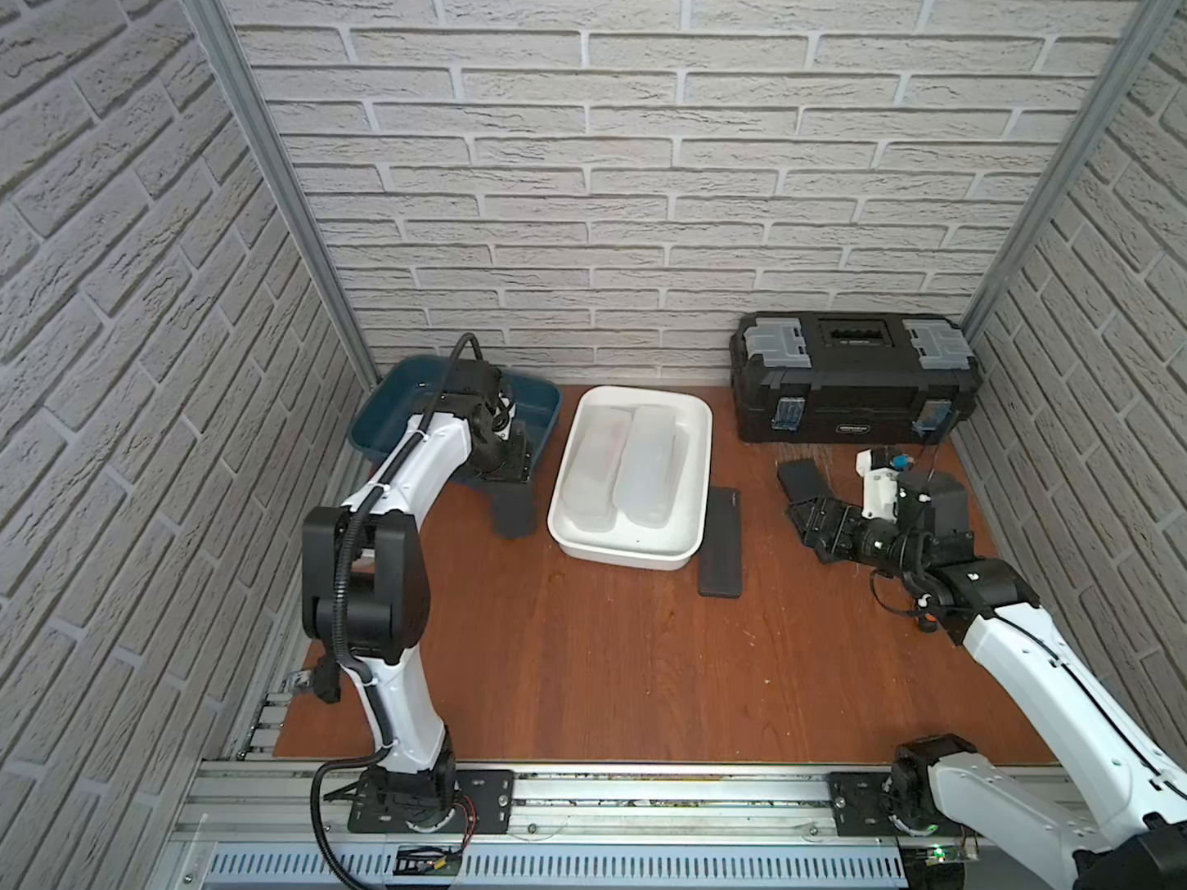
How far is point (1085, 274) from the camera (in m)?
0.87
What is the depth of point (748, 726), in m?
0.82
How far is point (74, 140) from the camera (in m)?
0.58
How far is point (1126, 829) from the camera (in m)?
0.41
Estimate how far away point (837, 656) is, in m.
0.89
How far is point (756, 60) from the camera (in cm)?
80.8
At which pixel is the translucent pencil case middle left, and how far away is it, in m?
(595, 464), 0.995 m
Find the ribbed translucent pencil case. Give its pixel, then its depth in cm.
(650, 490), 97.1 cm
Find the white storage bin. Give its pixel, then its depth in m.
(675, 544), 0.980 m
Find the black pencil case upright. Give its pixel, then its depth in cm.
(720, 559), 95.9 cm
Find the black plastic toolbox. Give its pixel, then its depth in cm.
(798, 377), 101.2 cm
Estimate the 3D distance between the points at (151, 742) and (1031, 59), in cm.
141.8
